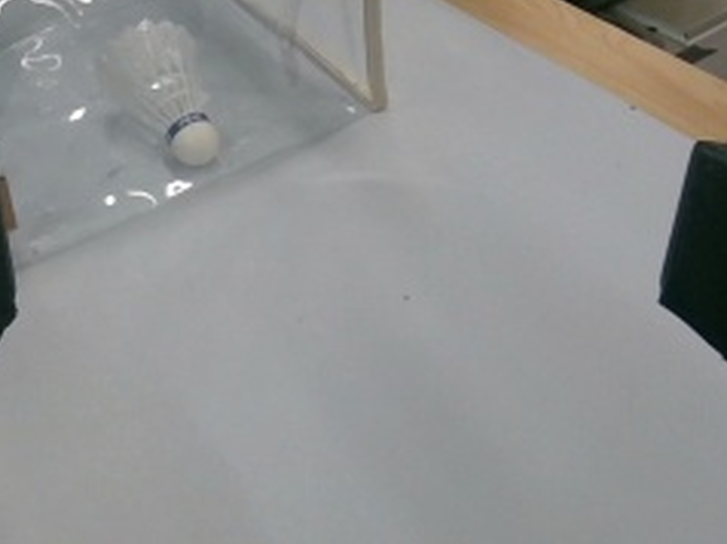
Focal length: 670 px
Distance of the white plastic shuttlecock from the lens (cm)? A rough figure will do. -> 36 cm
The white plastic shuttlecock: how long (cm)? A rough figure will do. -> 7 cm
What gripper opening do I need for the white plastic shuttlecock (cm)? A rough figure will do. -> 5 cm
